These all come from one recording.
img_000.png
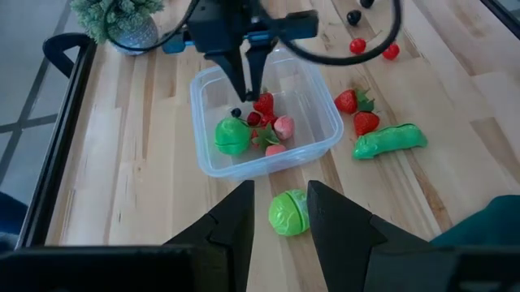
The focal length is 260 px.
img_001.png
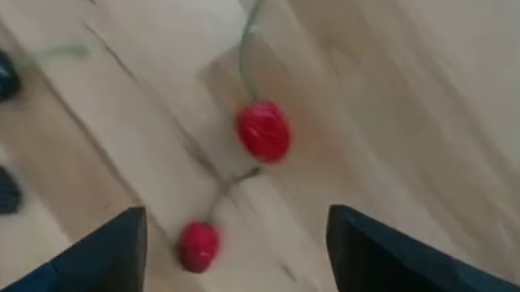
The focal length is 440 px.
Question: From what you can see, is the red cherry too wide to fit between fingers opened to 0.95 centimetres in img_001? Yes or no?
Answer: yes

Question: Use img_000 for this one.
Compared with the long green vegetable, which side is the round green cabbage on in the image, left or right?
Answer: left

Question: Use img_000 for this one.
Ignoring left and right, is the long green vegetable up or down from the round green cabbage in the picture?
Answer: up

